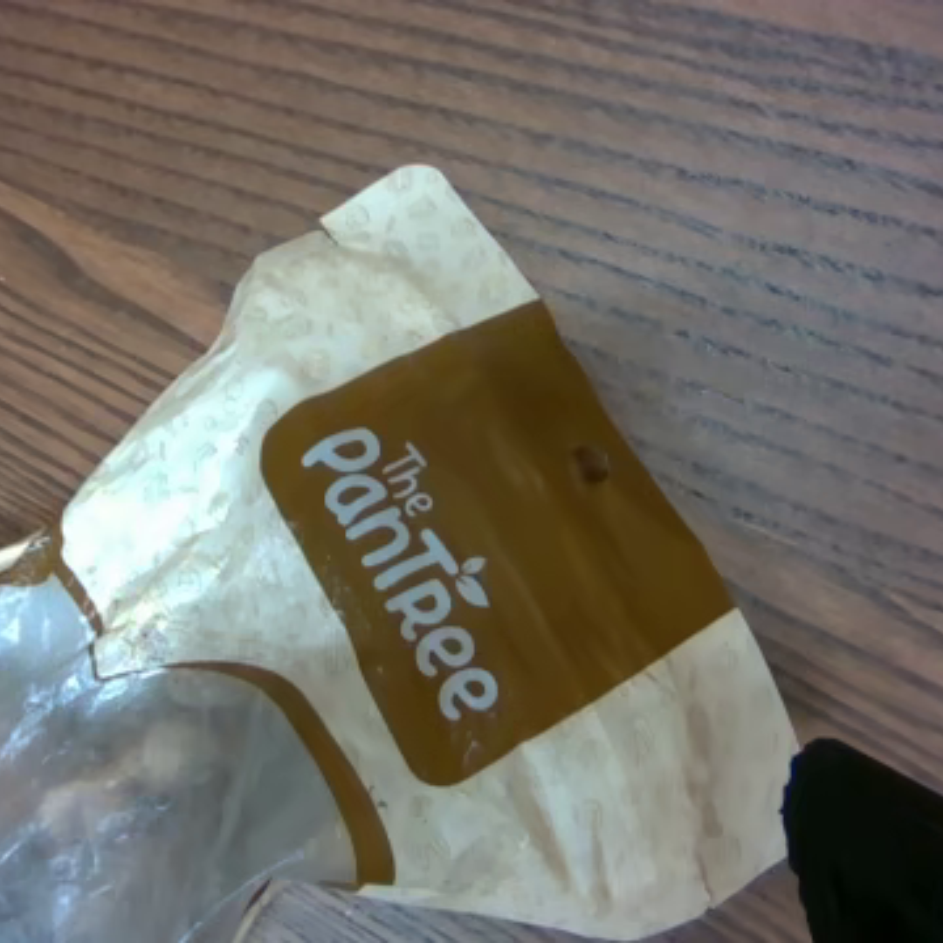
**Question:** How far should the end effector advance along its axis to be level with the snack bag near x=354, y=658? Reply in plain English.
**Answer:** Still 1.6 inches.

